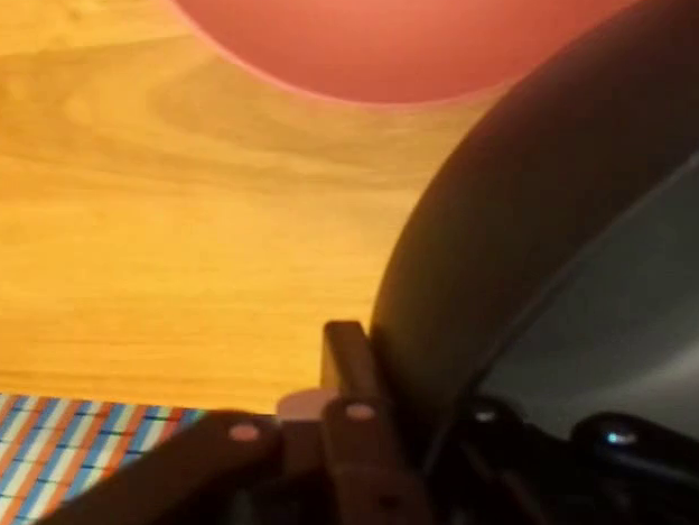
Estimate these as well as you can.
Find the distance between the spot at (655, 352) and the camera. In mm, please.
204 mm
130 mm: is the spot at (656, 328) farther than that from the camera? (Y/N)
Y
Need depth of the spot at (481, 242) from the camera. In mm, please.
123 mm
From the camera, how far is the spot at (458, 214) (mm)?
132 mm
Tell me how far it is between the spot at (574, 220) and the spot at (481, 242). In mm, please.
17 mm
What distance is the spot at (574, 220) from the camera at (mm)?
109 mm
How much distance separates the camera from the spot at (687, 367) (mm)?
205 mm
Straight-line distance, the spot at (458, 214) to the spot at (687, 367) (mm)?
100 mm
